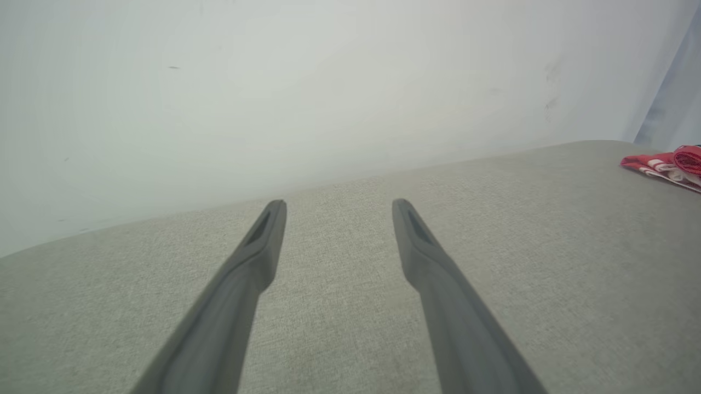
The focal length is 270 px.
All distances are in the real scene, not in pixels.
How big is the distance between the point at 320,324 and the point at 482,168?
335 millimetres

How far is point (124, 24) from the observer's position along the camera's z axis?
363 mm

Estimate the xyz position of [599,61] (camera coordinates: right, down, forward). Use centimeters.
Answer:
(69.0, -35.0, 70.6)

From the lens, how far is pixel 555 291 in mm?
206

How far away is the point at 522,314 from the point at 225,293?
0.689 ft

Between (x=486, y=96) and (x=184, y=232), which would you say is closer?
(x=184, y=232)

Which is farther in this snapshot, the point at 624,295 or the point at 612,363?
the point at 624,295

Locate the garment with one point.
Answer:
(665, 165)

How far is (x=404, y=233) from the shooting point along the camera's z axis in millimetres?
86

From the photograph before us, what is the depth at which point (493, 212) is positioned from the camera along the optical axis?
29.9 centimetres

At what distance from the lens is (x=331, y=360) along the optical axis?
0.169 m

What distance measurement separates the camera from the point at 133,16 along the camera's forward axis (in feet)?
1.189

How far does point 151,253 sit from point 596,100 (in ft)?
3.683

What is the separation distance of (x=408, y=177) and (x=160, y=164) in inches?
16.77

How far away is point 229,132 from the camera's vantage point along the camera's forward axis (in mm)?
478

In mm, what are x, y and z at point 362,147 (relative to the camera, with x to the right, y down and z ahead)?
(28, -88, 581)

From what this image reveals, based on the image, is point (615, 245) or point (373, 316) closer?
point (373, 316)

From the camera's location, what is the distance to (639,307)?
188mm
